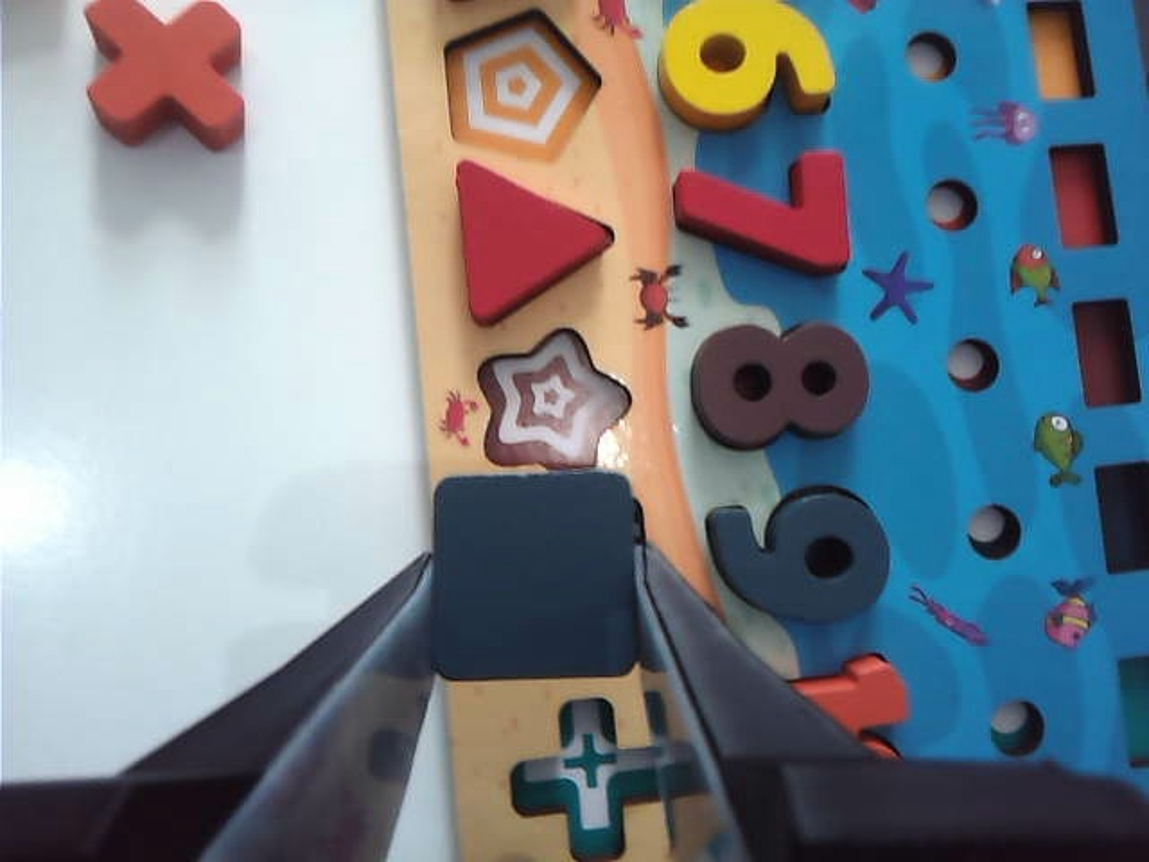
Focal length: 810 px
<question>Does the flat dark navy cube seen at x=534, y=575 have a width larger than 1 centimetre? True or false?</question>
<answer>True</answer>
